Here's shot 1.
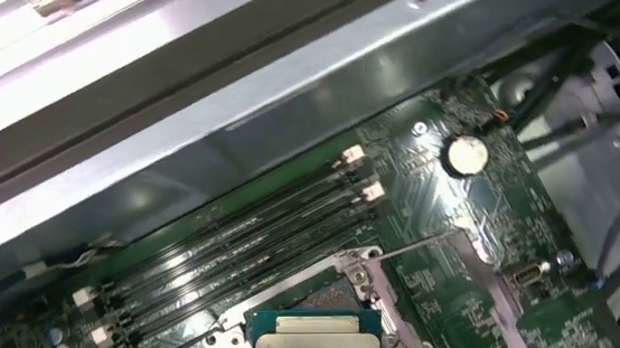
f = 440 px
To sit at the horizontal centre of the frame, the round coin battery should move left.
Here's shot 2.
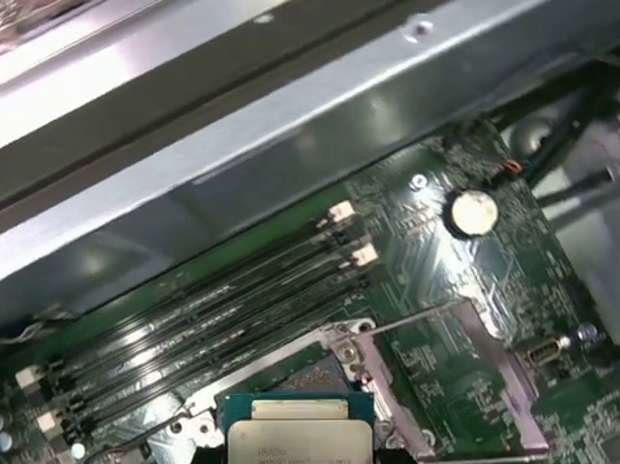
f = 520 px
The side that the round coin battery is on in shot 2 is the right.
